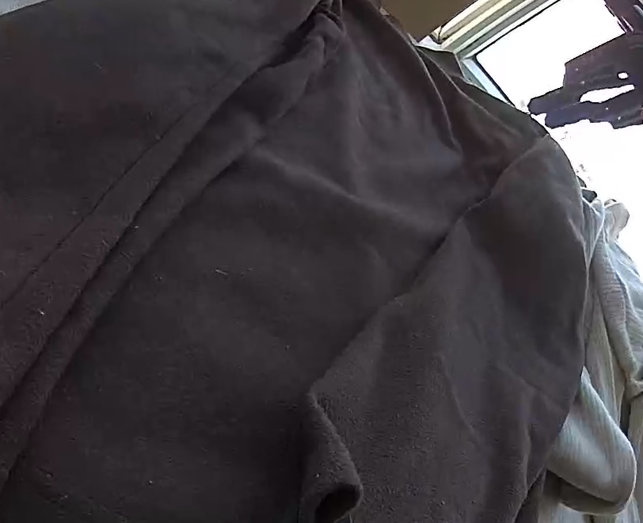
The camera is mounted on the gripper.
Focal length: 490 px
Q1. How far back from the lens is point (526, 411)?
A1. That's 193 mm.

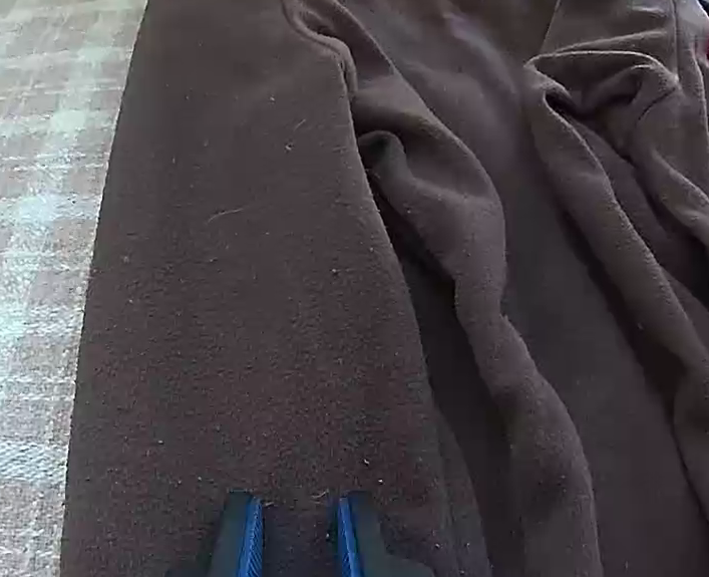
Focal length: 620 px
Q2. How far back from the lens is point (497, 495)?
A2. That's 127 mm.

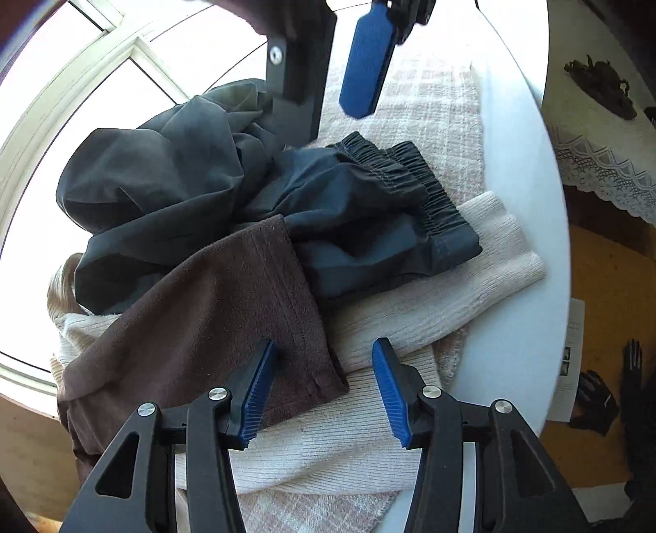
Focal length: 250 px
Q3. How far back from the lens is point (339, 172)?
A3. That's 145 mm.

